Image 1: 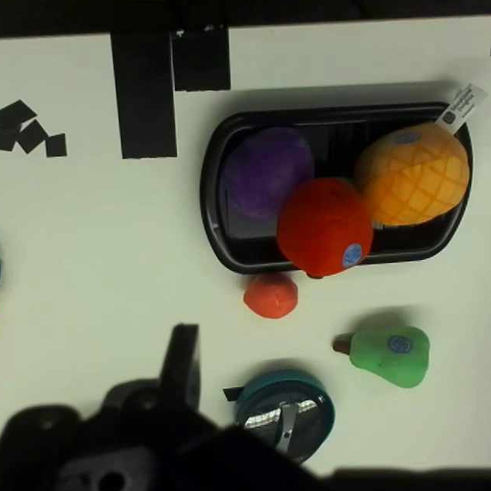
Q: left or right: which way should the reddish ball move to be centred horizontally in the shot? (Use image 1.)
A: Left.
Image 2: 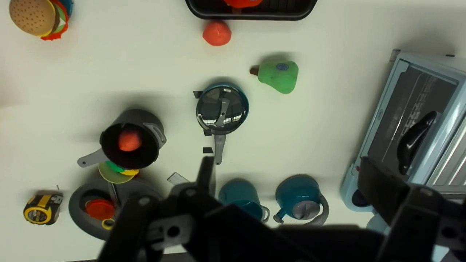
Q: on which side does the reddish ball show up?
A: Left.
